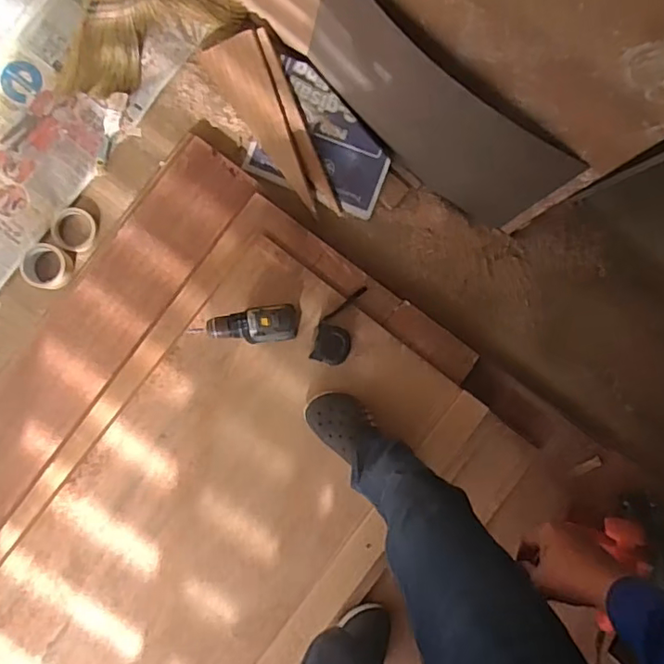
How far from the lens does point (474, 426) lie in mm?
1259

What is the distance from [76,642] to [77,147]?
1090 mm

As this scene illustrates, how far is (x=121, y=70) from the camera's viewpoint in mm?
1219

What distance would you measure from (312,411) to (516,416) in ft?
1.54

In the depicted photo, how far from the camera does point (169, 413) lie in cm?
122.7

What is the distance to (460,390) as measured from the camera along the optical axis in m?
1.26

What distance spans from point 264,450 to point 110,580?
17.21 inches

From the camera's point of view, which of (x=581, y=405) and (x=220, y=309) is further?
(x=581, y=405)

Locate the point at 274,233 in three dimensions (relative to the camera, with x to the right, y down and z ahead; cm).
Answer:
(-12.8, -21.8, 122.8)

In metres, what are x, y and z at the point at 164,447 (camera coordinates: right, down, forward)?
(-0.371, 0.256, 1.234)

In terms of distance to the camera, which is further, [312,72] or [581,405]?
[581,405]

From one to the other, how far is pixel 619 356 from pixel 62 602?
4.613 ft

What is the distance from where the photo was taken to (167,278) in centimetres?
124.3

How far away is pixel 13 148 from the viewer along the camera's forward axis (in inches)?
48.21

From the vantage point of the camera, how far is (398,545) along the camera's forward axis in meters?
0.69

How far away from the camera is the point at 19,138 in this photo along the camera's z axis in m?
1.22

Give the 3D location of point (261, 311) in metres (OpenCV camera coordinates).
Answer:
(-0.131, -0.038, 1.029)

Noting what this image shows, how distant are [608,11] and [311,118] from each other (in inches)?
25.29

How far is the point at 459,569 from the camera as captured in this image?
0.59m

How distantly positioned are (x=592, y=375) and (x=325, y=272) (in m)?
0.70

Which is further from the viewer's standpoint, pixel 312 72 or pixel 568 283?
pixel 568 283
